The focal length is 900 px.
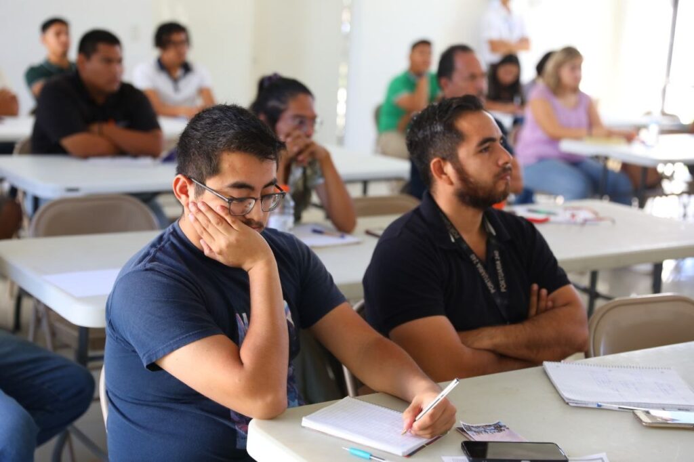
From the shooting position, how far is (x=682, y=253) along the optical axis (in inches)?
131

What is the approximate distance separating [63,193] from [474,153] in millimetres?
1958

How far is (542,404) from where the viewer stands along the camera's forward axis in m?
1.77

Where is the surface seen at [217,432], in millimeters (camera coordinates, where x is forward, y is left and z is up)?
(1720, 245, -383)

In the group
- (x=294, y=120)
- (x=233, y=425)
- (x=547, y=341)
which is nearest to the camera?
(x=233, y=425)

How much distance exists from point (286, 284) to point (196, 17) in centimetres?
722

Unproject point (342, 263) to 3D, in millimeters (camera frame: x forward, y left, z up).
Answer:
(2855, 14, -102)

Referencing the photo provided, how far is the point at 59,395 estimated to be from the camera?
94.3 inches

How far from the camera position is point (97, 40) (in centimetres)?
448

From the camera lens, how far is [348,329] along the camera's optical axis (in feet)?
6.46

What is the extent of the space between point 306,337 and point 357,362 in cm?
31

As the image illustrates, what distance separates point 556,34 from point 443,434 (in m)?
9.44

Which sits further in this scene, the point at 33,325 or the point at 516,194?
the point at 516,194

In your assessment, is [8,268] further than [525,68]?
No

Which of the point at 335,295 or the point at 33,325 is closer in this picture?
the point at 335,295

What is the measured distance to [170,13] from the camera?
28.0ft

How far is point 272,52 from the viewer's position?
9.52 metres

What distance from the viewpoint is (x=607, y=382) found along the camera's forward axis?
6.15 feet

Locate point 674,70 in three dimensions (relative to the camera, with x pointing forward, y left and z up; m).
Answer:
(10.91, -3.95, 1.94)

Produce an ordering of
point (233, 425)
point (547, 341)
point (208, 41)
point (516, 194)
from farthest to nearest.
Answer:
1. point (208, 41)
2. point (516, 194)
3. point (547, 341)
4. point (233, 425)

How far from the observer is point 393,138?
6.69 m

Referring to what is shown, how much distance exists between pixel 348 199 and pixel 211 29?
5.93m

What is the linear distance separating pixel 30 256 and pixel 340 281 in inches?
37.5
